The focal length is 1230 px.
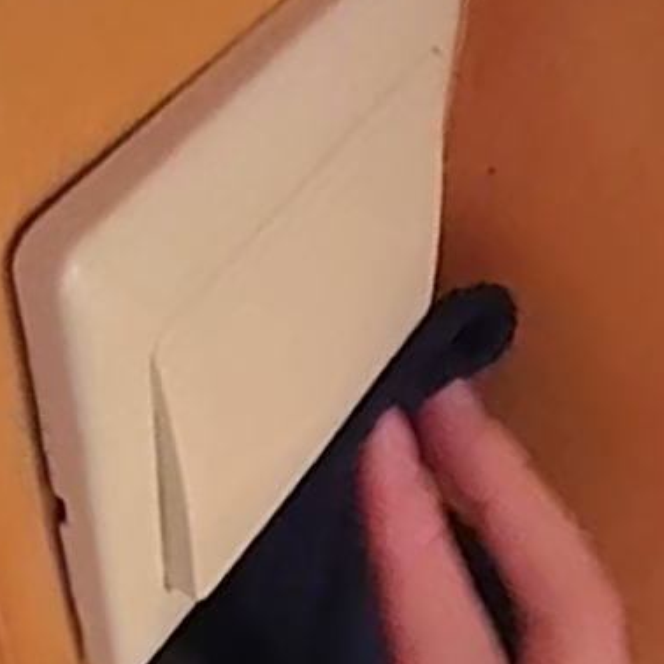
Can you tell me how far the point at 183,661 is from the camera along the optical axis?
20.1 cm

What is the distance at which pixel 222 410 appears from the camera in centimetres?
14.9

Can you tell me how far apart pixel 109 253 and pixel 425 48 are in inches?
2.62

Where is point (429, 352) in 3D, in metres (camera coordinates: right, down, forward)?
(0.016, 0.003, 0.203)

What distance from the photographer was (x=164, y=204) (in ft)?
0.407

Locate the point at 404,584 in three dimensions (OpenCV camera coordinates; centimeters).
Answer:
(1.1, 3.9, 18.8)

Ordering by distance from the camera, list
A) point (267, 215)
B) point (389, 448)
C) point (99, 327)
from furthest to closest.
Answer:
point (389, 448), point (267, 215), point (99, 327)

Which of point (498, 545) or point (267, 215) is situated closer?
point (267, 215)

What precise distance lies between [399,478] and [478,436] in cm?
2.2

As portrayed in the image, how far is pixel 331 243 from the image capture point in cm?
16.2

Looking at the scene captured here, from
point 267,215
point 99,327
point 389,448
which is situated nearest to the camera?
point 99,327

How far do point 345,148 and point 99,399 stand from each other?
0.049 m

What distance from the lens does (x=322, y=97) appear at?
0.147 m

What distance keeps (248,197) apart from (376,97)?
3.2cm

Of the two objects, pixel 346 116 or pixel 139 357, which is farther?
pixel 346 116

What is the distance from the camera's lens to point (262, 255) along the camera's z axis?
14.5cm

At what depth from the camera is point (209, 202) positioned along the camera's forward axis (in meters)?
0.131

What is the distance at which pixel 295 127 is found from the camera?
0.143 meters

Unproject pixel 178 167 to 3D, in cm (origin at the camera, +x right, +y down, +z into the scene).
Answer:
(-1.6, -1.7, 12.5)

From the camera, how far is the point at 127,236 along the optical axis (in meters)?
0.120

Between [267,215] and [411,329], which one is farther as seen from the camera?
[411,329]

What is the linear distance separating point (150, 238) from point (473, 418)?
3.85 inches

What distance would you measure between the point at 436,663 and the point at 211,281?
83 millimetres
